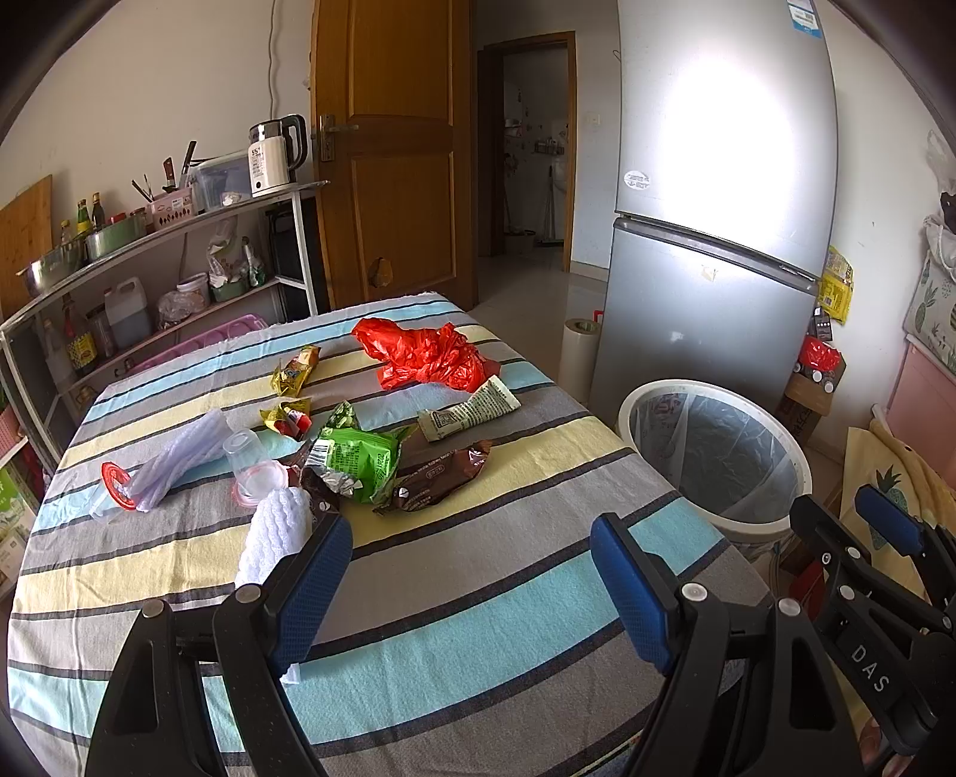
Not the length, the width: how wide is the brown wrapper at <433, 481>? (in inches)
1 inch.
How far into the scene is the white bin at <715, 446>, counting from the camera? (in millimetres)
423 millimetres.
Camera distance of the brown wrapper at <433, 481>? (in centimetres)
22 centimetres.
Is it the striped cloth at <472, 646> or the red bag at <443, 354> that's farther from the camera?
The red bag.
